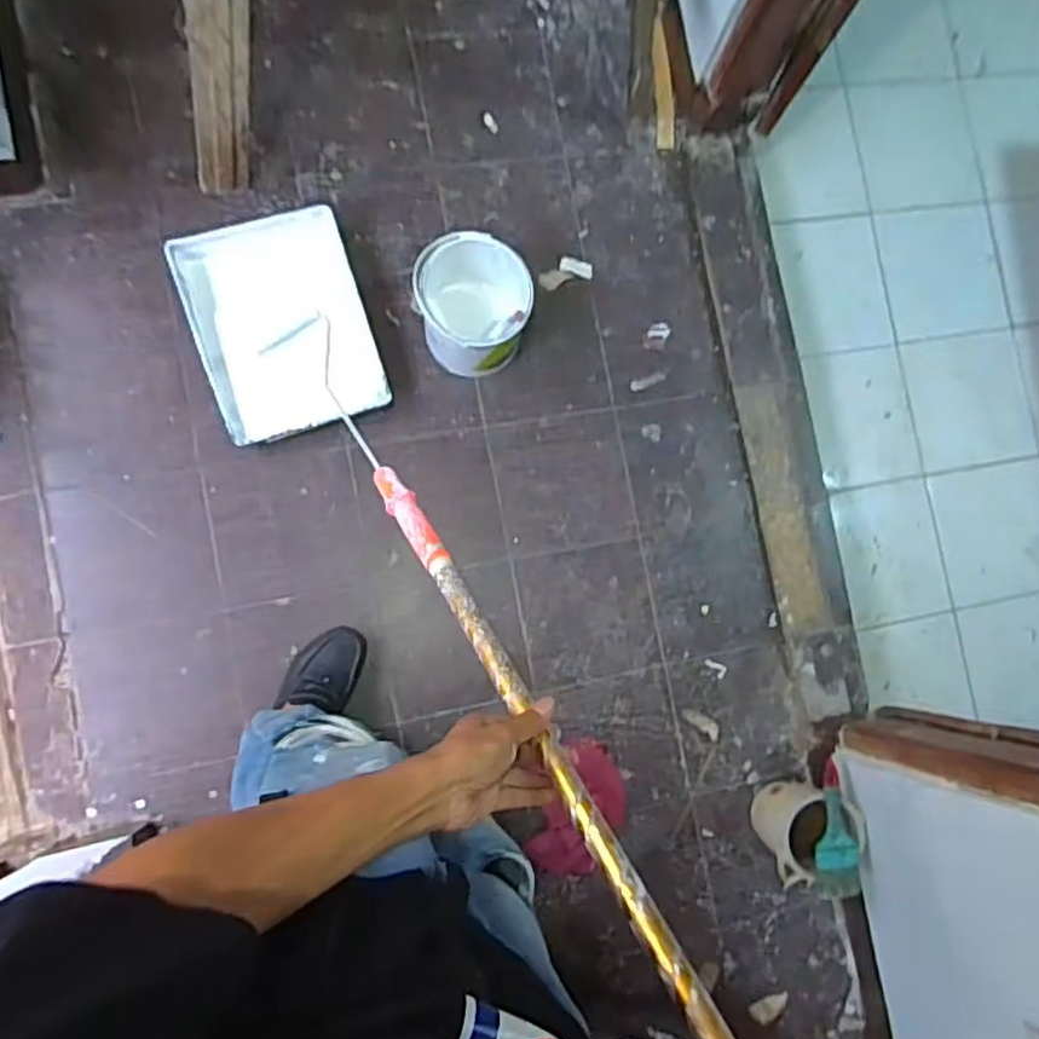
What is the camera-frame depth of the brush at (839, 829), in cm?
131.7
